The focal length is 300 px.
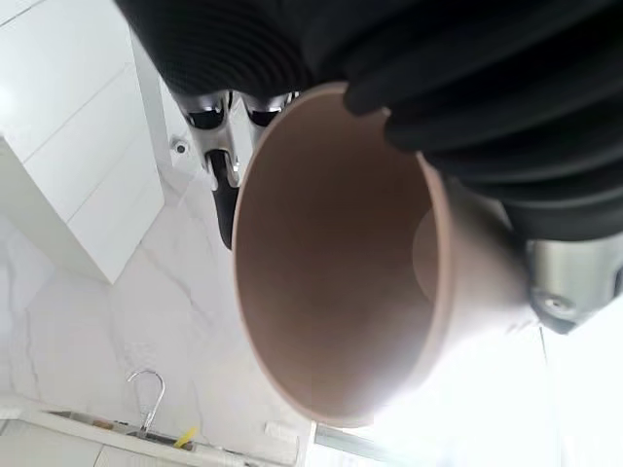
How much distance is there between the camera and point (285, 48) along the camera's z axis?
75mm

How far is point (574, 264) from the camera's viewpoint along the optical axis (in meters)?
0.06

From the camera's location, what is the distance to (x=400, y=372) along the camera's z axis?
0.354 feet

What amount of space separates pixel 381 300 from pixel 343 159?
0.205 feet

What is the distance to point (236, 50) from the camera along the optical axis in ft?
0.24

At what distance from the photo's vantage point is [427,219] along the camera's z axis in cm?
13.9

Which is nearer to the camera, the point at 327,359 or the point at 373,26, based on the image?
the point at 373,26

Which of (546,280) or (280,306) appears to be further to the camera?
(280,306)

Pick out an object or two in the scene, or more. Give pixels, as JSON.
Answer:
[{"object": "hollow cup", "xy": [331, 252]}]

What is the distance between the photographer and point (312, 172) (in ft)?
0.38

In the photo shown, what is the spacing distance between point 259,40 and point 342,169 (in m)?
0.05

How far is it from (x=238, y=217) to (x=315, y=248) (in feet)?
0.12

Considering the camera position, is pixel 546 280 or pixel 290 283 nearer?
pixel 546 280

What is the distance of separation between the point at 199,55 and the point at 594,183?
89mm

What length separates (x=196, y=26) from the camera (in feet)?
0.23

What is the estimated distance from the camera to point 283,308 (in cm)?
12.2

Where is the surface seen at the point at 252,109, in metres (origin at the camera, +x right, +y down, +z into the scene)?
(-0.025, -0.054, 0.117)

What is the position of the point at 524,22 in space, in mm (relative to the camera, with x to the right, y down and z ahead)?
(27, -30, 39)
